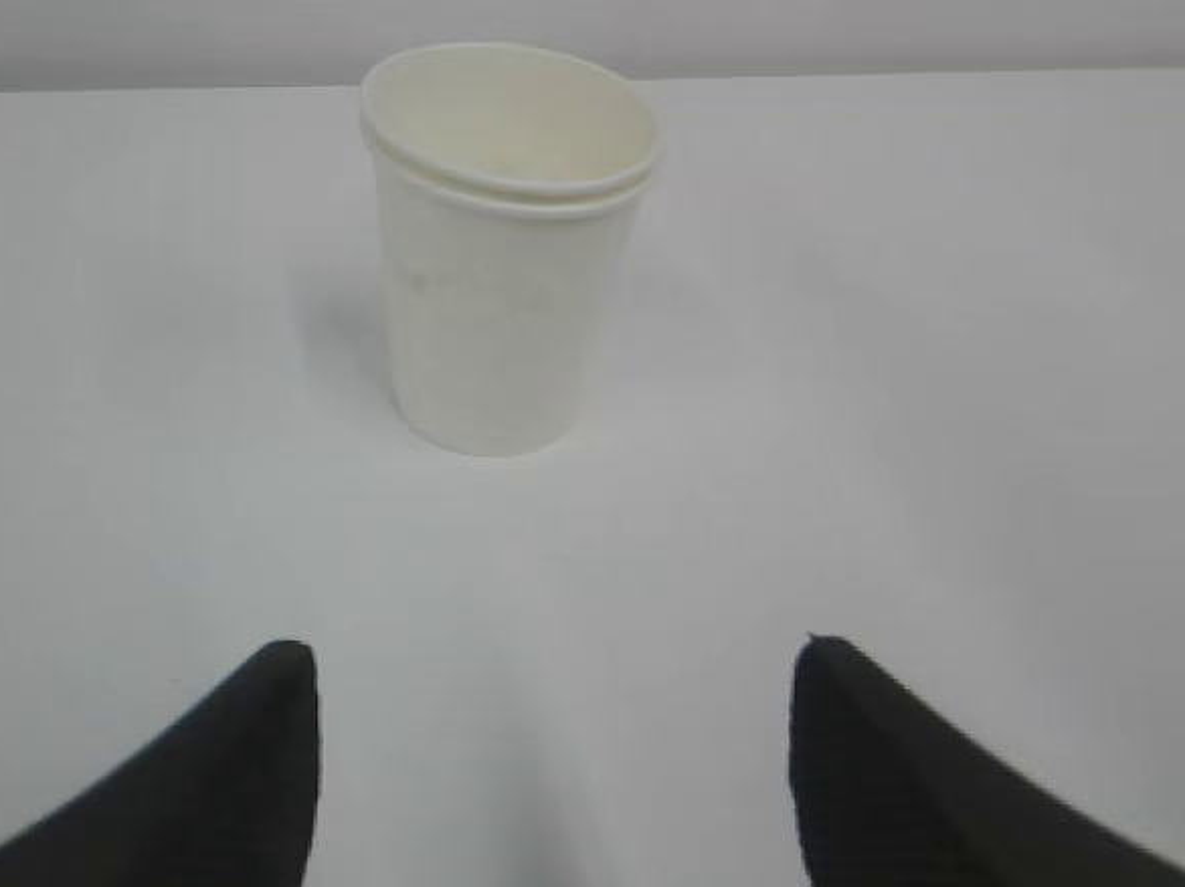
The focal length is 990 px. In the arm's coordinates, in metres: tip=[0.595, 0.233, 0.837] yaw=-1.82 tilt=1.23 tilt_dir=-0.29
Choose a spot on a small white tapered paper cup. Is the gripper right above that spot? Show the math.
Small white tapered paper cup: pixel (508, 243)
Going straight down, the gripper lands: below the picture
Gap right in the picture: about -0.010 m
Gap up in the picture: about 0.123 m
Picture right, in the arm's axes = (cos(yaw), sin(yaw)) = (cos(-1.82), sin(-1.82)) = (-0.247, -0.969)
Picture up, in the arm's axes = (-sin(yaw), cos(yaw)) = (0.969, -0.247)
Move = gap right * picture right + gap up * picture up = -0.010 * (-0.247, -0.969) + 0.123 * (0.969, -0.247) = (0.122, -0.021) m
New position = tip + move = (0.595, 0.233) + (0.122, -0.021) = (0.717, 0.212) m
Distance to move = sqrt(0.122^2 + (-0.021)^2) = 0.124 m
Lined up (within 0.02 m)? 0.124 >= 0.02, so no
